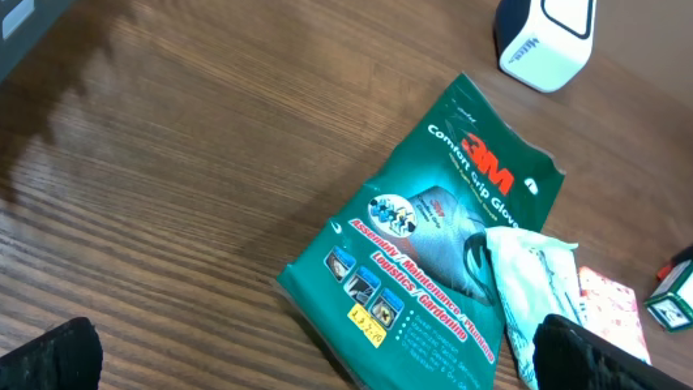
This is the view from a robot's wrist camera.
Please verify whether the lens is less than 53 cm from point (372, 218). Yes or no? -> yes
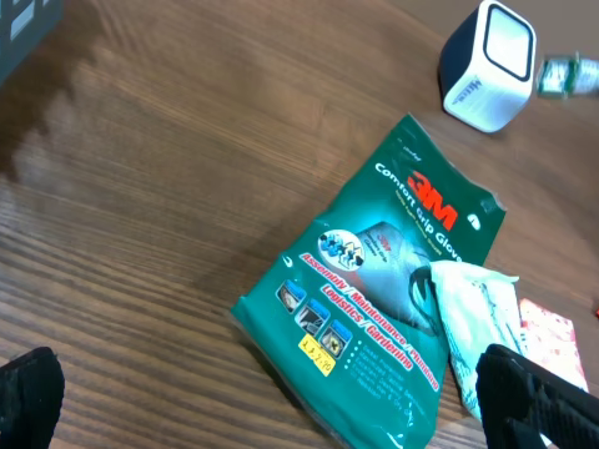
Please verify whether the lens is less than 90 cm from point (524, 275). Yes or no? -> yes
